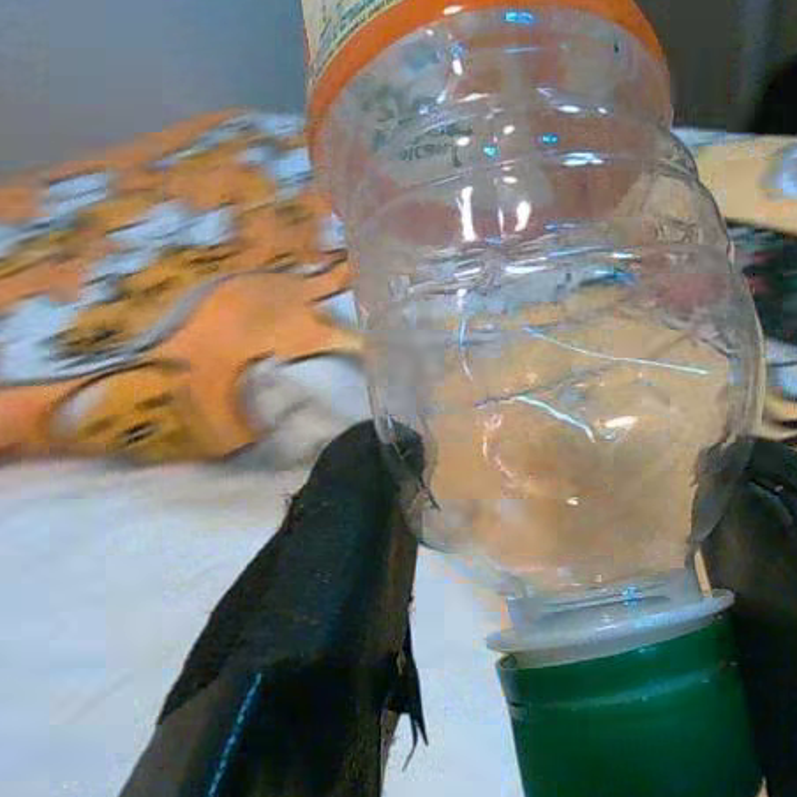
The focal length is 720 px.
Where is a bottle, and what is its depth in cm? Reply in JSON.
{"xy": [558, 316], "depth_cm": 8.5}
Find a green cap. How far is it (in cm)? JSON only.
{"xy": [635, 736], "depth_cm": 7.2}
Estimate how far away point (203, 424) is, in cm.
41.2
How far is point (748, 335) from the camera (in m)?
0.088
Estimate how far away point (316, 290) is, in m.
0.487
